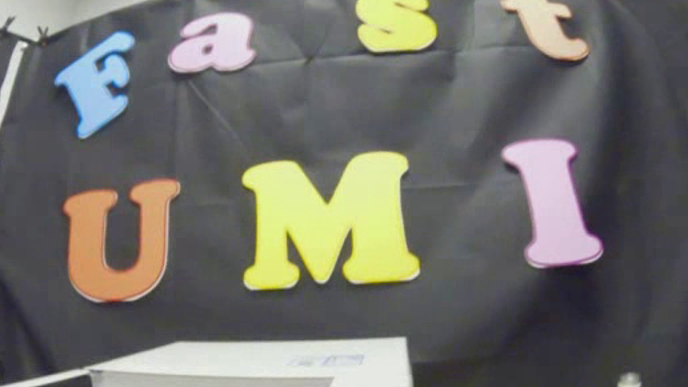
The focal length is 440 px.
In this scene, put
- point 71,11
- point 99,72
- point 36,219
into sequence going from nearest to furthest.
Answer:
point 36,219 → point 99,72 → point 71,11

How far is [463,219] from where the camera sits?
2.703 ft

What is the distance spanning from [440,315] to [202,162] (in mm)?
624

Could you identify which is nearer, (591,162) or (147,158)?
(591,162)

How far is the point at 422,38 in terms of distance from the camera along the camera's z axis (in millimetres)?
986

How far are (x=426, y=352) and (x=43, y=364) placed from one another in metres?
0.855

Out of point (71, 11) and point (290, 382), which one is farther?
point (71, 11)

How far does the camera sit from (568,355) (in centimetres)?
68.8

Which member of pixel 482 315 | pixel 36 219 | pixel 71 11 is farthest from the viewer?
pixel 71 11

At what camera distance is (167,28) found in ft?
3.476

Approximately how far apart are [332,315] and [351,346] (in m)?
0.185

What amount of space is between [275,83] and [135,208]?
0.461 metres

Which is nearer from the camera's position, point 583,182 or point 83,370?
point 83,370

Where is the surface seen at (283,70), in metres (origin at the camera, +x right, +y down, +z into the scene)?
(-0.133, -0.344, 0.996)

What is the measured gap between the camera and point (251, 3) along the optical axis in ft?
3.502

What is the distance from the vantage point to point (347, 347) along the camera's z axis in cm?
59.5

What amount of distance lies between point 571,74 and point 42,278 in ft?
4.439

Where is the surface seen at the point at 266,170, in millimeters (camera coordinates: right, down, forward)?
(-164, -60, 912)

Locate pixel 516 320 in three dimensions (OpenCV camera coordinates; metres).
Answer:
(0.331, 0.249, 0.728)

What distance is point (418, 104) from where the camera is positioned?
929 mm

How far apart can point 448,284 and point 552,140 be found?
0.417 metres

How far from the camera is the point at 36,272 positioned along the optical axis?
2.672 feet

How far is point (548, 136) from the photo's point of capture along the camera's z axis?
84.0 centimetres
